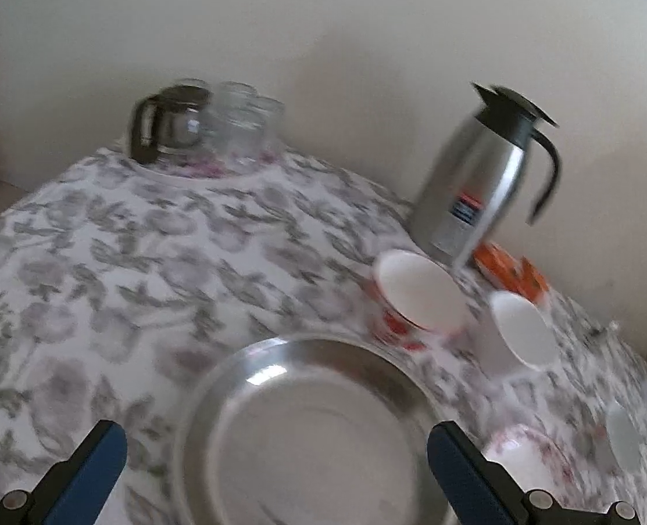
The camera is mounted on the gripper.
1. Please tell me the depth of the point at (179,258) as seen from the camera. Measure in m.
0.369
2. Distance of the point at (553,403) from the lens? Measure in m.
0.390
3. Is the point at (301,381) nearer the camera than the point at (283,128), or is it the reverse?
point at (301,381)
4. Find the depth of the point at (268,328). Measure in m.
0.338
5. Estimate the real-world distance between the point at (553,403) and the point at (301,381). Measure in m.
0.360
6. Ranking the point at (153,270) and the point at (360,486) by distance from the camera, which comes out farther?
point at (153,270)
